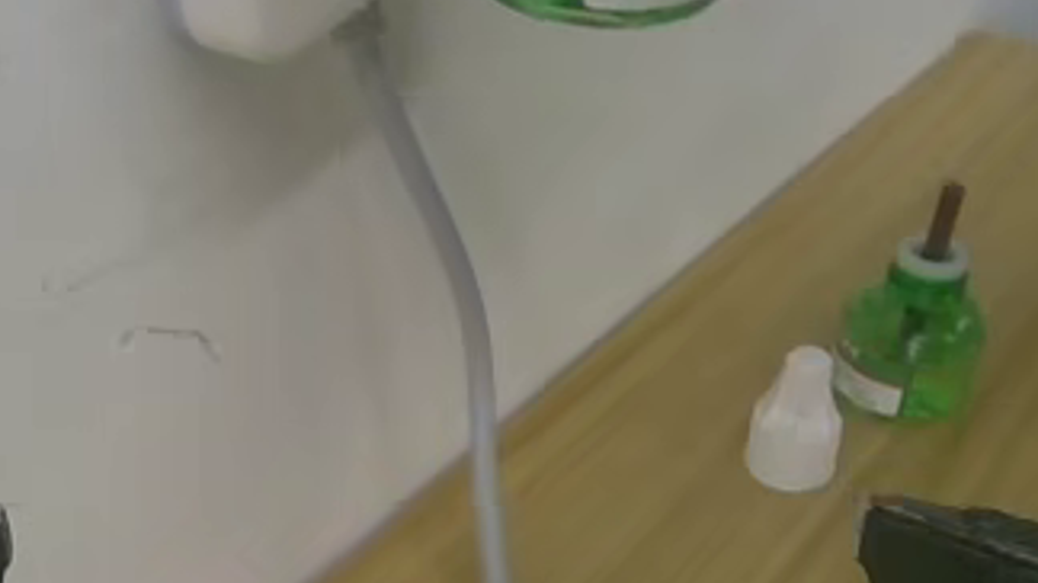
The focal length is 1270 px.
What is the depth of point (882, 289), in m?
0.40
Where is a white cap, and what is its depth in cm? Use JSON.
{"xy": [799, 424], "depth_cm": 38.0}
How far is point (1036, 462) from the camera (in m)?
0.39
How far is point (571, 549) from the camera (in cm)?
37.7
